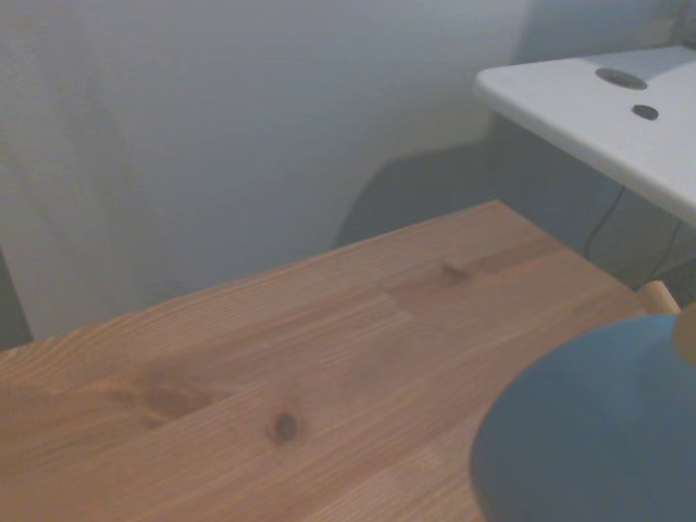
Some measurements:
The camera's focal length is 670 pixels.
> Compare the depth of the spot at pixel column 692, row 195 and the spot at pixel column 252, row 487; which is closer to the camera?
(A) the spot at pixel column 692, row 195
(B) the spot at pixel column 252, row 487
B
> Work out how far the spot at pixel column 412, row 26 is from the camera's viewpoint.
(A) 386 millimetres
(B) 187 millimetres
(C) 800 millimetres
C
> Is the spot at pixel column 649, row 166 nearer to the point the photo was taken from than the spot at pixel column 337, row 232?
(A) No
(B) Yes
B
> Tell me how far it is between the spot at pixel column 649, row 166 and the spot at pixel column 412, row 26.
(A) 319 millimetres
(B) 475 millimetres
A
